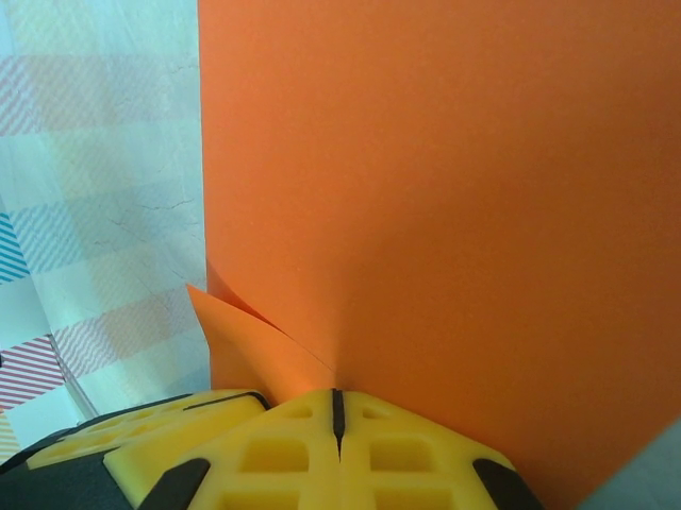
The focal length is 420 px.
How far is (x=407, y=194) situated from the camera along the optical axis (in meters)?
0.065

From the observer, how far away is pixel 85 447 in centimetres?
10.9

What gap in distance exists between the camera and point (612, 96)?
0.042 meters

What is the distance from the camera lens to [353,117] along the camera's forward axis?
67 millimetres

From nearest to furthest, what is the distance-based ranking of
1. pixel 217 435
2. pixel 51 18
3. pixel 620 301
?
pixel 620 301 < pixel 217 435 < pixel 51 18

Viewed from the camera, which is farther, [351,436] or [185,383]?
[185,383]

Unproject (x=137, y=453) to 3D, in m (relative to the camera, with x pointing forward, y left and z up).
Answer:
(0.097, 0.046, -0.046)

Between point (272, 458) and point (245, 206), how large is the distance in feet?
0.181

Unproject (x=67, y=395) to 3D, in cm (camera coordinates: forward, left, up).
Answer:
(58.8, 38.0, -19.8)

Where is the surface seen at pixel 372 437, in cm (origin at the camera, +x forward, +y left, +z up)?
(6.9, -0.6, -3.0)

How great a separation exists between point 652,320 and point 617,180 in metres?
0.016

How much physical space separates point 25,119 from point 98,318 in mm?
128

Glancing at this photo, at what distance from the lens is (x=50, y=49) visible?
0.168 m

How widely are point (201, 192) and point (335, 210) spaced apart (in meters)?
0.051

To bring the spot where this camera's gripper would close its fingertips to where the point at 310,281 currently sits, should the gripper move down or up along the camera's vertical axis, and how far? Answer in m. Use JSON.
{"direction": "up", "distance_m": 0.030}

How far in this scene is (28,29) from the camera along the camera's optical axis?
180 millimetres

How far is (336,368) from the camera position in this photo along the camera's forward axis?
3.60 inches

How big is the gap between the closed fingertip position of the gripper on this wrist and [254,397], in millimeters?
35

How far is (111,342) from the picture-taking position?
265 millimetres

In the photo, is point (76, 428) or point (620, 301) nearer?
point (620, 301)

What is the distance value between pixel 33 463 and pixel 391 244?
109mm

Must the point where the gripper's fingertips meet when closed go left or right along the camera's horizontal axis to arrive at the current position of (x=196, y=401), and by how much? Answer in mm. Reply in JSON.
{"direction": "left", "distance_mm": 44}

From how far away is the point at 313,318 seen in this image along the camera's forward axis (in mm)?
92

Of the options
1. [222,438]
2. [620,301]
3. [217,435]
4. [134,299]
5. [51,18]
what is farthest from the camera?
[134,299]

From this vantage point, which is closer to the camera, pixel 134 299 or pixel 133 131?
pixel 133 131

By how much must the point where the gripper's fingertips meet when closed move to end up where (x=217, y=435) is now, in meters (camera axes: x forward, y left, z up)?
(0.013, 0.032, -0.011)
